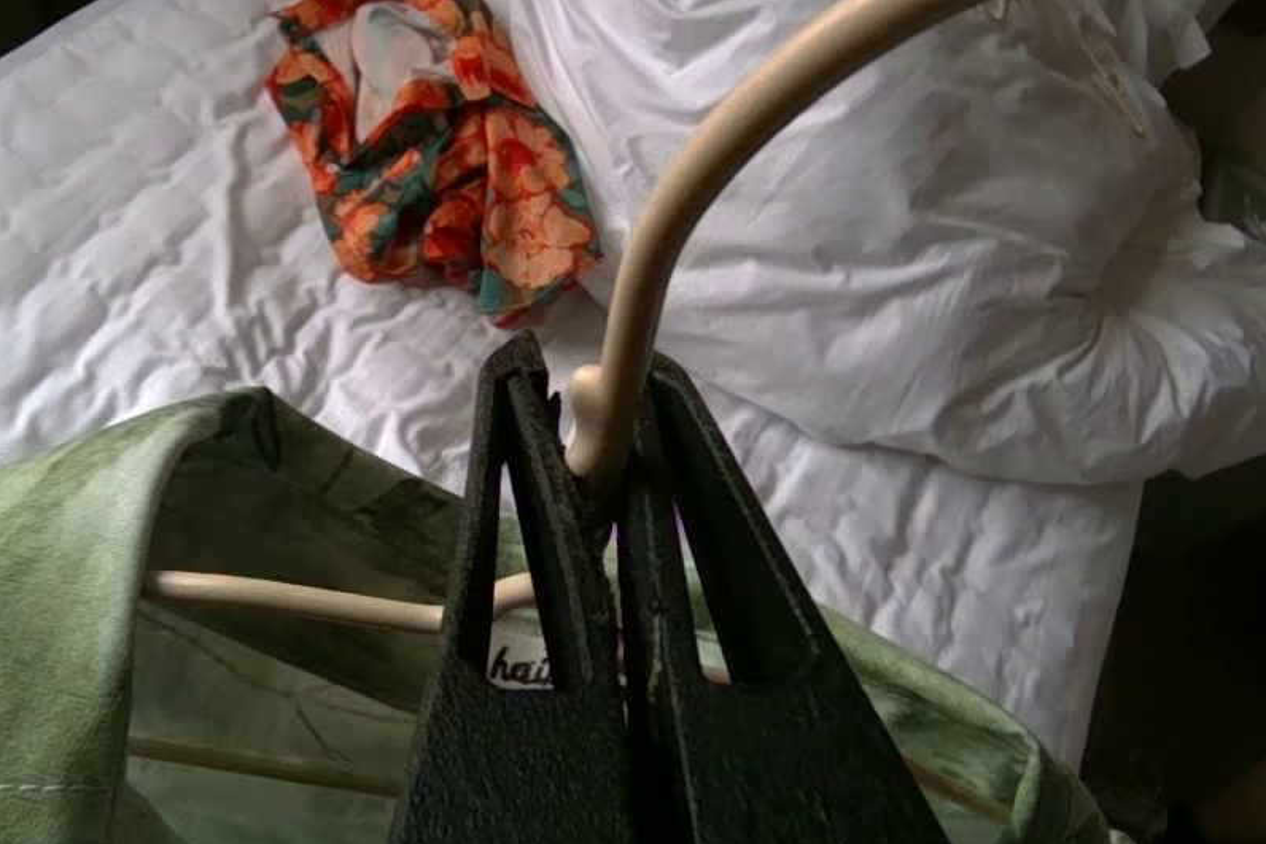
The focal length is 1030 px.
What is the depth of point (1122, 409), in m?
0.949
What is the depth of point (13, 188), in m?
0.879
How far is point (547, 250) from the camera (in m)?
0.898
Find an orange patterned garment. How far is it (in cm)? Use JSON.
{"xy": [452, 204], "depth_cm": 90.0}
